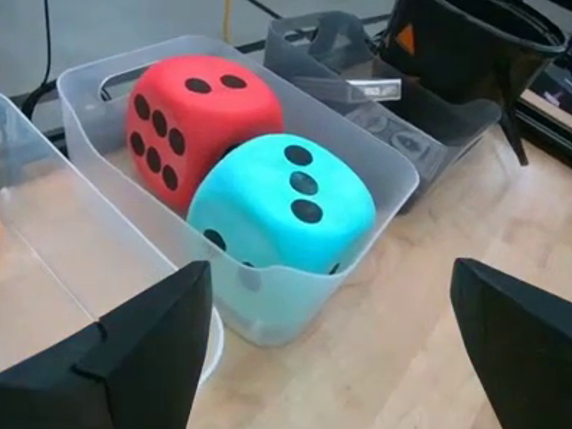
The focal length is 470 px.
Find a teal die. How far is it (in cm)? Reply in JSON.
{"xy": [284, 205], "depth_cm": 23.4}
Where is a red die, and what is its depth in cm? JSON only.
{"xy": [203, 107], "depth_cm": 27.3}
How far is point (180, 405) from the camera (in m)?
0.08
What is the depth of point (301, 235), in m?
0.23
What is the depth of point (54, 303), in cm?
24.8
